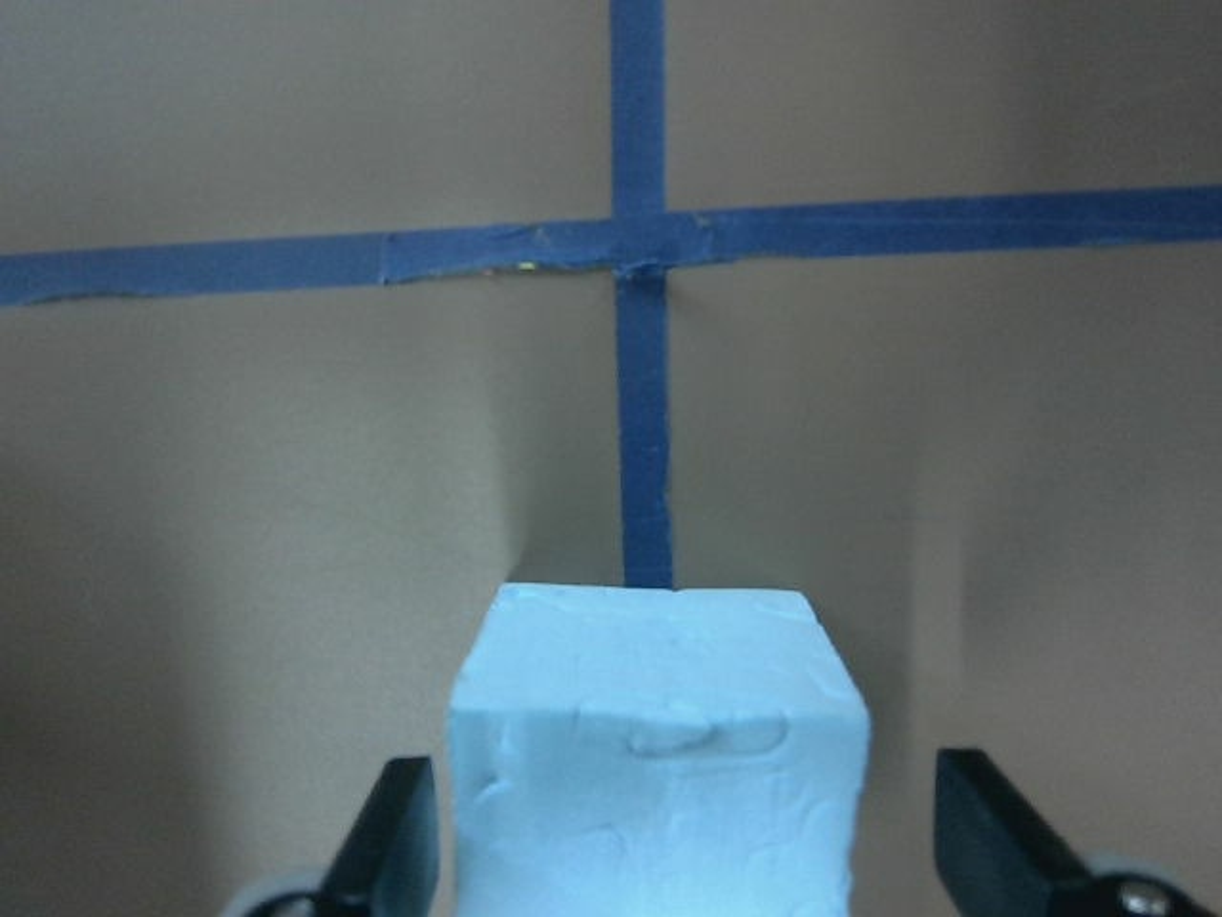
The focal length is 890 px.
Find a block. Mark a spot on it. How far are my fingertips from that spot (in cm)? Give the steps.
Where the fingertips would meet: pixel (680, 778), depth ~ 16.0 cm
Block: pixel (659, 744), depth ~ 12.2 cm
Forward = object depth - fingertip depth = 12.2 - 16.0 = -3.8 cm
Right of the fingertips ~ -0.6 cm
Down from the fingertips ~ -1.8 cm
Total distance = sqrt(forward**2 + right**2 + down**2) = sqrt((-3.8)**2 + (-0.6)**2 + (-1.8)**2) = 4.2 cm
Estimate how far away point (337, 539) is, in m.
0.18
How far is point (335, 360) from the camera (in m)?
0.18
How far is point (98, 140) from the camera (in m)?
0.17
